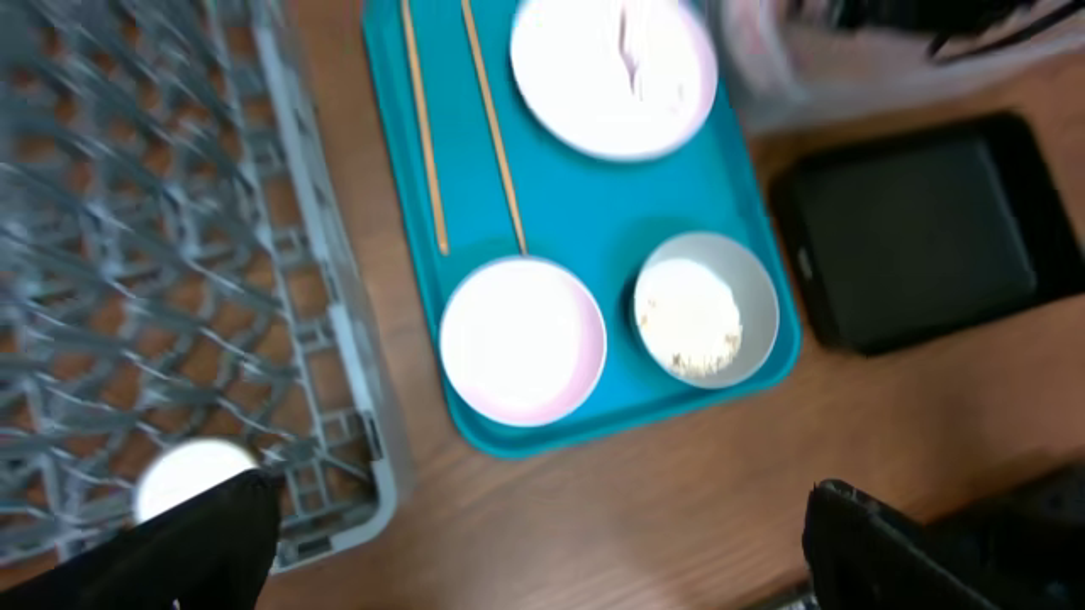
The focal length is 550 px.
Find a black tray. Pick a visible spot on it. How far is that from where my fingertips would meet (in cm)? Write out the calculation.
Where the fingertips would meet: pixel (538, 501), depth: about 9.5 cm
Black tray: pixel (933, 244), depth: about 52.4 cm
Ahead = object depth - fingertip depth = 52.4 - 9.5 = 42.9 cm
Right of the fingertips: about 37.5 cm
Down from the fingertips: about -9.3 cm
Distance = sqrt(ahead^2 + right^2 + down^2) = sqrt(42.9^2 + 37.5^2 + (-9.3)^2) = 57.7 cm
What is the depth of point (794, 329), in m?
0.47
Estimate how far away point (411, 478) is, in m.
0.39
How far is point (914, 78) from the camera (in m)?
0.45
